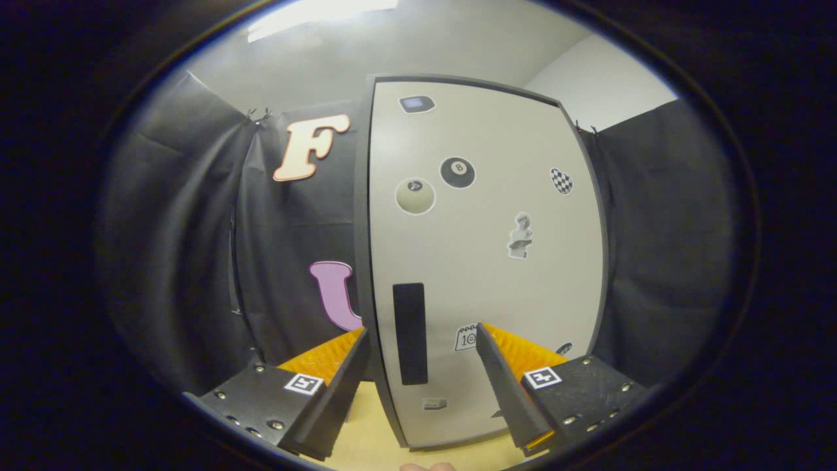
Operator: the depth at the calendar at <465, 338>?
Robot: That's 20.9 centimeters.
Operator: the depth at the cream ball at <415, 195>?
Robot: That's 21.5 centimeters.
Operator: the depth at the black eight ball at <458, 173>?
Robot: That's 22.4 centimeters.
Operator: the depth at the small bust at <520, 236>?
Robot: That's 22.6 centimeters.
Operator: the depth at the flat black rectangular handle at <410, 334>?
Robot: That's 20.0 centimeters.
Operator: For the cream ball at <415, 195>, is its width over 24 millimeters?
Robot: yes
